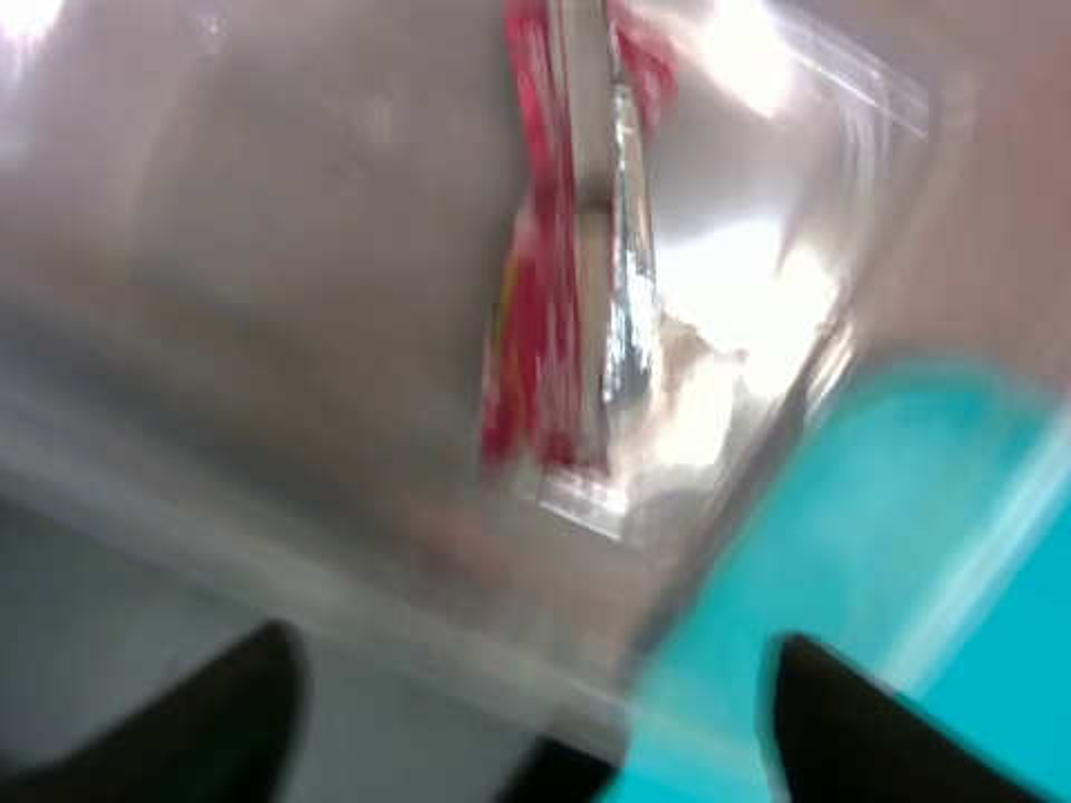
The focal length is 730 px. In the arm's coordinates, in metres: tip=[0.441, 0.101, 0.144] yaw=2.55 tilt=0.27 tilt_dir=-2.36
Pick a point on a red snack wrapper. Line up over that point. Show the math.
Red snack wrapper: pixel (570, 291)
Spot straight below the gripper: (511, 423)
Offset right in the image ≈ 0.018 m
Offset up in the image ≈ 0.043 m
Image right, in the arm's axes = (cos(yaw), sin(yaw)) = (cos(2.55), sin(2.55)) = (-0.830, 0.558)
Image up, in the arm's axes = (-sin(yaw), cos(yaw)) = (-0.558, -0.830)
Move = offset right × image right + offset up × image up = 0.018 × (-0.830, 0.558) + 0.043 × (-0.558, -0.830) = (-0.039, -0.026) m
New position = tip + move = (0.441, 0.101) + (-0.039, -0.026) = (0.402, 0.075) m
Length of the move = √((-0.039)² + (-0.026)²) = 0.047 m
Lined up already (within 0.02 m)? 0.047 ≥ 0.02, so no
